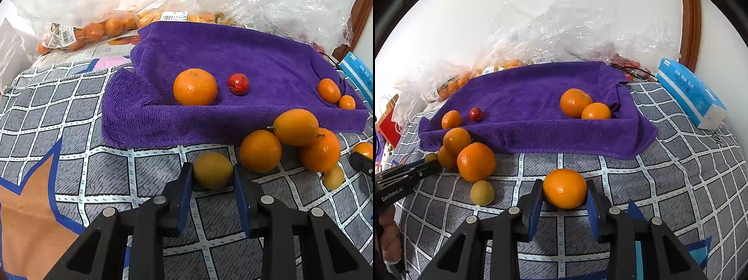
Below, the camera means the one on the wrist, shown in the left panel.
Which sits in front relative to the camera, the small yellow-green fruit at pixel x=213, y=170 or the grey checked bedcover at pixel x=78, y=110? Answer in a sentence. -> Of the small yellow-green fruit at pixel x=213, y=170 and the grey checked bedcover at pixel x=78, y=110, the lower depth value goes to the small yellow-green fruit.
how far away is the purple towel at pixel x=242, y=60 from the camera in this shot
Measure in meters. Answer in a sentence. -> The depth of the purple towel at pixel x=242, y=60 is 0.247 m.
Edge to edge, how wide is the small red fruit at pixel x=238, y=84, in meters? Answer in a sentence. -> For the small red fruit at pixel x=238, y=84, the width is 0.025 m.
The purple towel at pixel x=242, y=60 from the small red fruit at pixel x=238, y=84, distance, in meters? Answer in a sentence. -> Taking depth into account, the purple towel at pixel x=242, y=60 and the small red fruit at pixel x=238, y=84 are 0.092 m apart.
